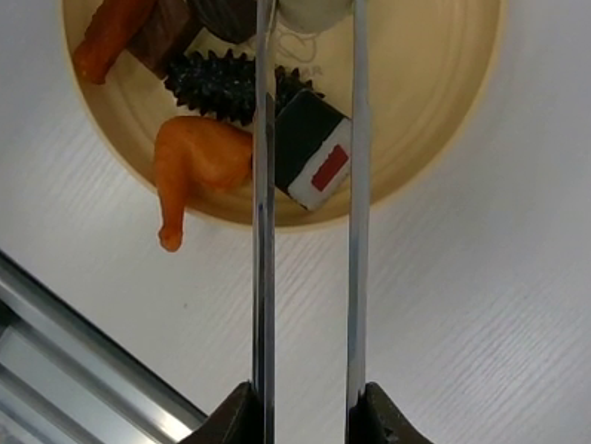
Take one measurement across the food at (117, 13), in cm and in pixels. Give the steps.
Actual size ≈ 2.0 cm
Edges: (101, 4), (140, 26)
Size in pixels = √((140 − 101)² + (26 − 4)²) = 45 px
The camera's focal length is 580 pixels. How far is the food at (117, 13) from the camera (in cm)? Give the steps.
Distance = focal length × actual size ÷ size in pixels = 580 × 2.0 ÷ 45 = 25.8 cm
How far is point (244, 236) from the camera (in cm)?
29.9
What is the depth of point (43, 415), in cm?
32.5
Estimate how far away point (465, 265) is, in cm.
29.0
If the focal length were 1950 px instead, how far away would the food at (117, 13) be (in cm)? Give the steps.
Distance = focal length × actual size ÷ size in pixels = 1950 × 2.0 ÷ 45 = 86.7 cm
